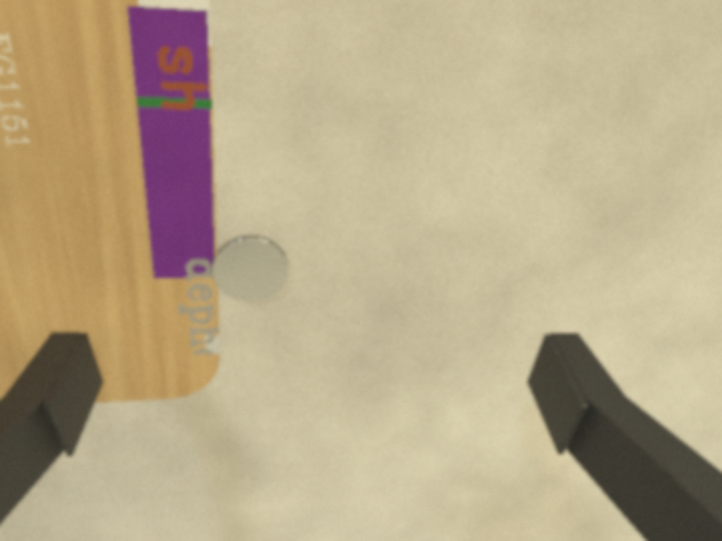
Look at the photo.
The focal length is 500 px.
Say whether the coin seen at (249, 267) is less than 5 cm from the pincer tips. (Y/N) Answer: Y
Going 6 cm along the direction the fingers point: short of point (27, 83) still? (Y/N) Answer: N
Where is point (27, 83) left-right relative to the gripper fingers, and how far in centimeters? Answer: About 6 cm to the left, I think.
Does aligning the hand with point (678, 143) involve moving right? (Y/N) Answer: Y
Along the approach direction, how far must the gripper still advance to reach point (678, 143) in centimeters? Answer: About 5 cm along the axis.
